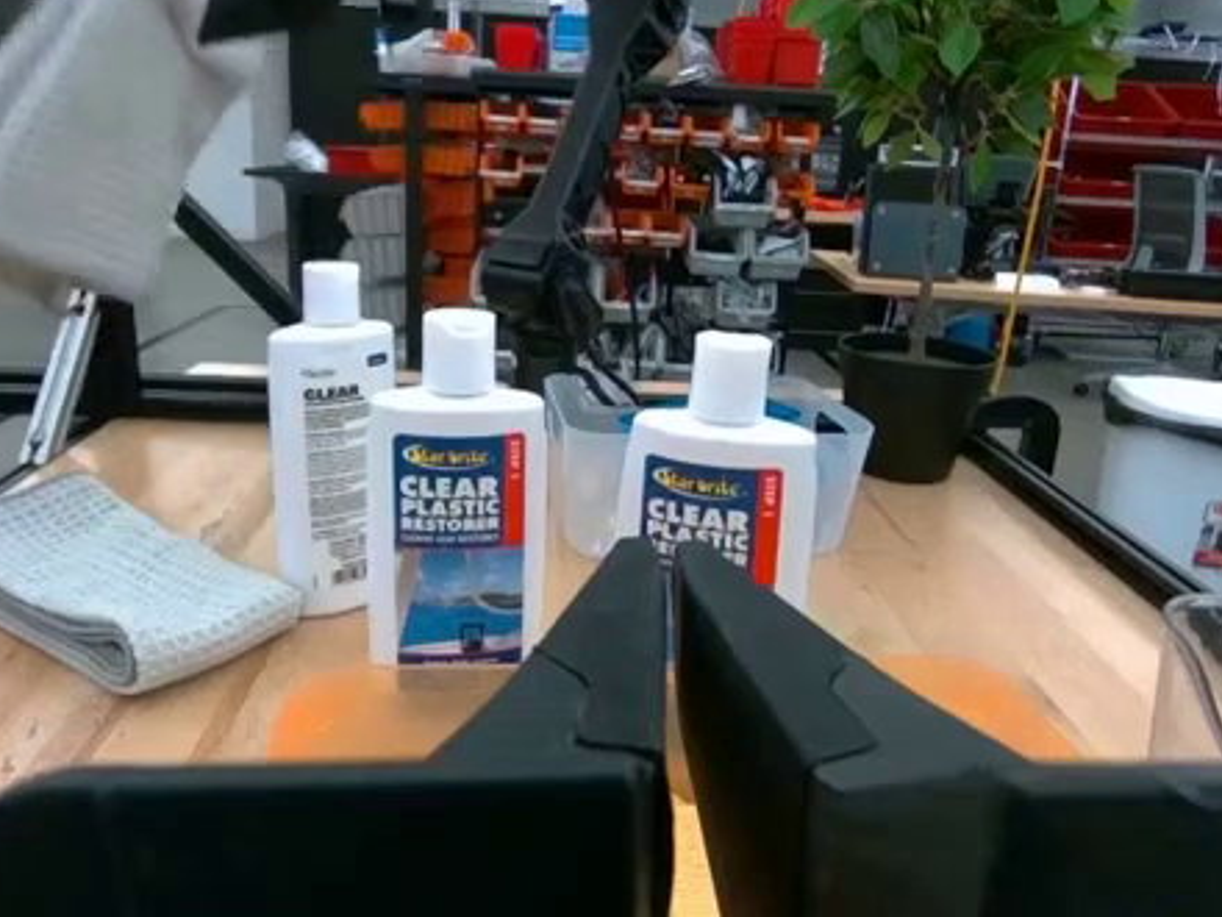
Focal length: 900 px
the white cap near (729, 384) - width: 2.5 cm
